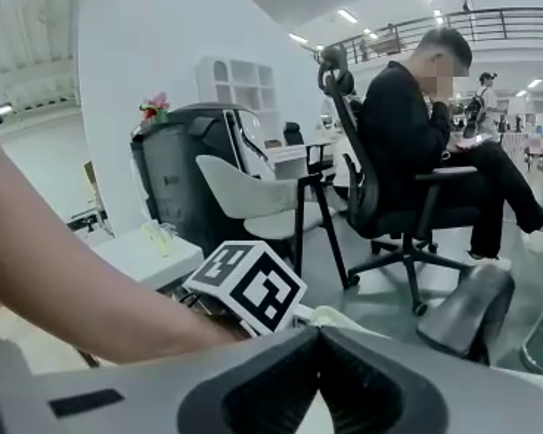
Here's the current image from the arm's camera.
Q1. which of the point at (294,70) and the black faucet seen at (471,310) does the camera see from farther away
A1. point at (294,70)

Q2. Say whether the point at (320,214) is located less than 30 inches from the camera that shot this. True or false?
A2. False

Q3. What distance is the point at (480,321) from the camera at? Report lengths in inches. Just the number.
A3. 3.1

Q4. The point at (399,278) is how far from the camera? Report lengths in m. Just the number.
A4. 1.050

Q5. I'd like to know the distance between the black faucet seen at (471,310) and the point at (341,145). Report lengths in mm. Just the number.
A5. 2121

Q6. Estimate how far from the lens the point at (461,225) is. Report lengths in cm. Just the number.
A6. 68.7

